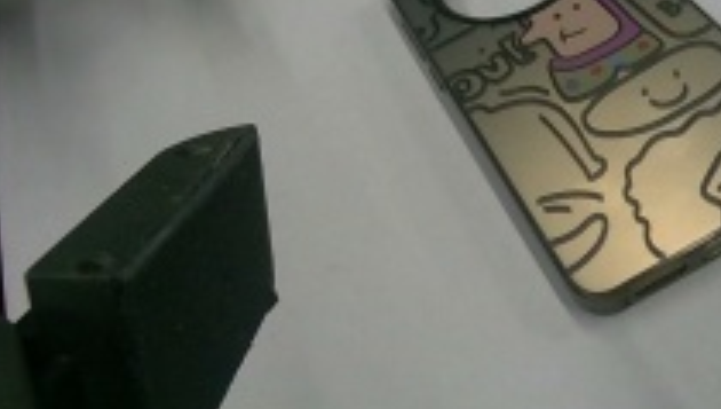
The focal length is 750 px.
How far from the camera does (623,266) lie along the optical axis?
0.17 meters

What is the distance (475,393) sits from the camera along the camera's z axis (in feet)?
0.59

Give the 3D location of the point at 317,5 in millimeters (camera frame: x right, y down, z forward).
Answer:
(-16, -79, 302)

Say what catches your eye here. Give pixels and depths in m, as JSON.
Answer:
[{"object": "phone case", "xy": [609, 94], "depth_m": 0.205}]

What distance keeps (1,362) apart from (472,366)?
5.09 inches

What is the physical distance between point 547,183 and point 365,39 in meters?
0.11

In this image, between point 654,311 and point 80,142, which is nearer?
point 654,311

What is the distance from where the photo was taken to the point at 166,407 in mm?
80

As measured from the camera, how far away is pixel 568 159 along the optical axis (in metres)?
0.20

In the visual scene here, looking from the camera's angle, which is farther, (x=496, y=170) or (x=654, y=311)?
(x=496, y=170)

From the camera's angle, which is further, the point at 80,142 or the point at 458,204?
the point at 80,142

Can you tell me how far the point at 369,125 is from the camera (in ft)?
0.82

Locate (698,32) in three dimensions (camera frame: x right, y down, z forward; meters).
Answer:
(0.099, -0.050, 0.204)

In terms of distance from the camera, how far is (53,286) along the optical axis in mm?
74

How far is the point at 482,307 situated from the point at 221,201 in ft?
0.37

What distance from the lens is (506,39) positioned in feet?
0.76

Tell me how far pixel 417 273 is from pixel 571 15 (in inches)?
3.76

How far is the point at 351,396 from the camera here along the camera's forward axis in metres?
0.19
